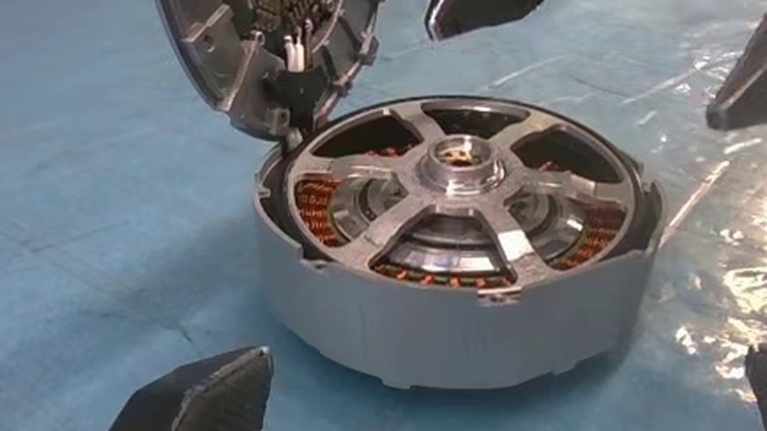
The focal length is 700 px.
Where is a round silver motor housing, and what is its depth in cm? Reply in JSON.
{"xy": [403, 332], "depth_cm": 12.8}
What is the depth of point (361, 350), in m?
0.134
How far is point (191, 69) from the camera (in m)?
0.134
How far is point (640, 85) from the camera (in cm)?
31.8
